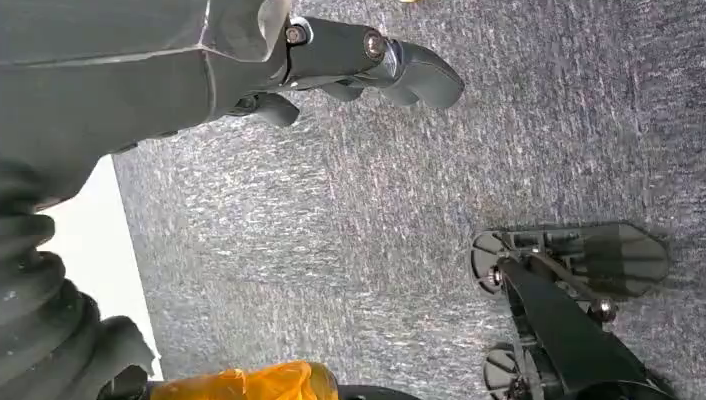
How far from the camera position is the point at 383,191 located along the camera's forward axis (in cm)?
33.8

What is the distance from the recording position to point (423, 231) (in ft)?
1.065

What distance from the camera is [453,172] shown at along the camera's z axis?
29.9cm

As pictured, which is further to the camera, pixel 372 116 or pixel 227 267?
pixel 227 267

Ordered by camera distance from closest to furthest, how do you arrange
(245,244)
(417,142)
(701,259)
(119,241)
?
1. (701,259)
2. (417,142)
3. (245,244)
4. (119,241)

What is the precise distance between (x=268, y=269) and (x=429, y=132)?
240 millimetres

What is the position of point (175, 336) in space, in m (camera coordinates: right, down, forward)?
(-0.261, 0.201, 0.629)

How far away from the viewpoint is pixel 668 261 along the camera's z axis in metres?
0.236

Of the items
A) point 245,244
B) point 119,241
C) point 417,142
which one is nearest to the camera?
point 417,142

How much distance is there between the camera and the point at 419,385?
0.364 metres

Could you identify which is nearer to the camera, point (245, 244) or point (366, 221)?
point (366, 221)

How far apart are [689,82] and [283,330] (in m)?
0.398

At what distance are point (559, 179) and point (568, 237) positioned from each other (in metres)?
0.035

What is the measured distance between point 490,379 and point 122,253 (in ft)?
1.748

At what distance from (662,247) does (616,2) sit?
13.1cm

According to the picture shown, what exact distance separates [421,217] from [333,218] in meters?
0.088

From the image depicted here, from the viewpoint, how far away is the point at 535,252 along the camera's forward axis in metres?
0.262

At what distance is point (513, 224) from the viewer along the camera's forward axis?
0.929ft

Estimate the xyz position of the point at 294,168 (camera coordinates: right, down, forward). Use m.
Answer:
(-0.053, -0.028, 0.392)

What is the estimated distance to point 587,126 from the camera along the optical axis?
0.807ft

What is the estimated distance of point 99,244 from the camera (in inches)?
23.47

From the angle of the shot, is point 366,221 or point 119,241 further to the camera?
point 119,241

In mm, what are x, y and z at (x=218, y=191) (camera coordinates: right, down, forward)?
(-148, -9, 476)
